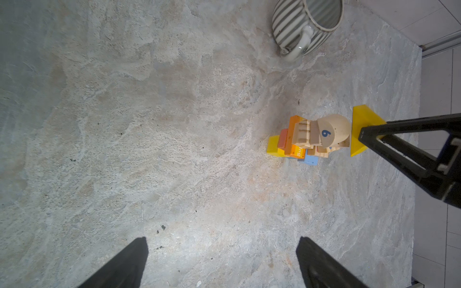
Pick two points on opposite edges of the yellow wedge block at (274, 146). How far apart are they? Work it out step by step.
True size ≈ 3.7 cm
Endpoints: (270, 136), (278, 156)
Apparent size = √((278 - 270)² + (156 - 136)²) = 22 px
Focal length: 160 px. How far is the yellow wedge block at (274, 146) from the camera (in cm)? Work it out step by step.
Distance from the camera = focal length × true size / apparent size = 160 × 3.7 / 22 = 26.9 cm
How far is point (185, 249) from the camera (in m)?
0.241
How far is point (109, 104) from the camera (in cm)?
20.5
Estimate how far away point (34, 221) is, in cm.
17.9
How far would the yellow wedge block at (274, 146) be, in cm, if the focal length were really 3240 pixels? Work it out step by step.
Distance from the camera = focal length × true size / apparent size = 3240 × 3.7 / 22 = 544.9 cm
